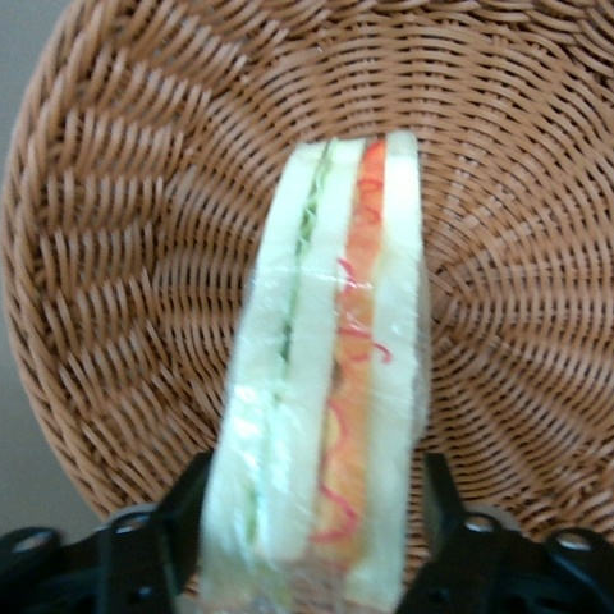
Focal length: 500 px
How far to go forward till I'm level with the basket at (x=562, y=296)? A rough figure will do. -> 0.05 m
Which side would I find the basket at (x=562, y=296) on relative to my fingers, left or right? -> right
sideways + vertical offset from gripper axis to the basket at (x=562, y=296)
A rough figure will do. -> right by 0.09 m; up by 0.05 m
